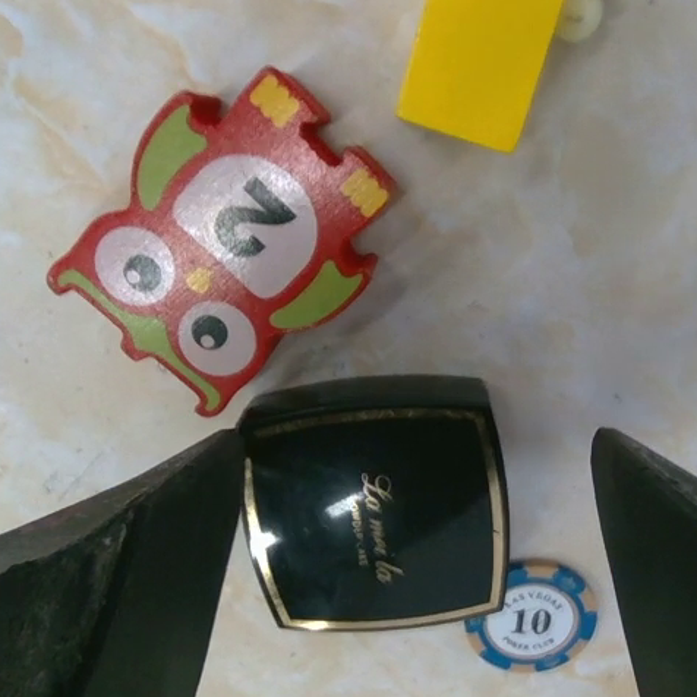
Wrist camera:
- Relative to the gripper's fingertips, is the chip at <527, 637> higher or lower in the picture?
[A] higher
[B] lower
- [B]
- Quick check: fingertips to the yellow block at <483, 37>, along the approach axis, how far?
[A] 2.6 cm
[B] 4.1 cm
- [B]
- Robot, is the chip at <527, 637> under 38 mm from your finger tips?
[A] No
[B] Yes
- [A]
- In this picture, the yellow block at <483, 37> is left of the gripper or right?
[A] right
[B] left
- [A]
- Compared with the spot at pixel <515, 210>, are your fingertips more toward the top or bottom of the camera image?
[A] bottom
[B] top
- [A]
